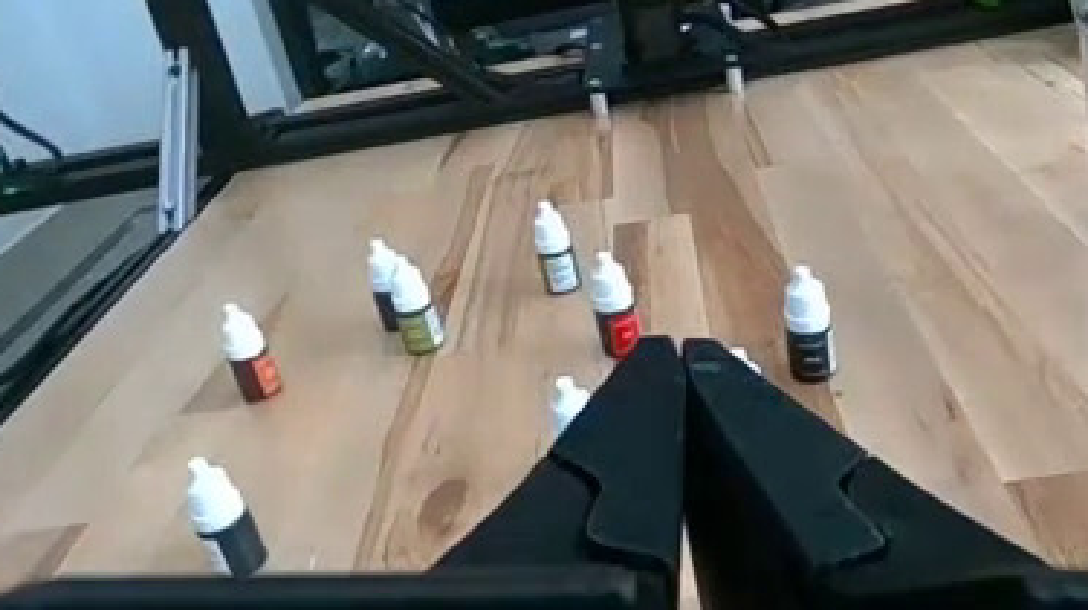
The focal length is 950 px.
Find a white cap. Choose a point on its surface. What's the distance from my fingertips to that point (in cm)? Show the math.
Where the fingertips would meet: at (691, 378), depth ≈ 10.9 cm
White cap: at (218, 504), depth ≈ 33.0 cm
Ahead = object depth - fingertip depth = 33.0 - 10.9 = 22.1 cm
Right of the fingertips ≈ -14.5 cm
Down from the fingertips ≈ 8.2 cm
Straight-line distance = √(ahead² + right² + down²) = √(22.1² + (-14.5)² + 8.2²) = 27.7 cm
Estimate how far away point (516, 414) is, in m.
0.40
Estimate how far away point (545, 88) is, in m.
0.76
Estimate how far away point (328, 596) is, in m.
0.04
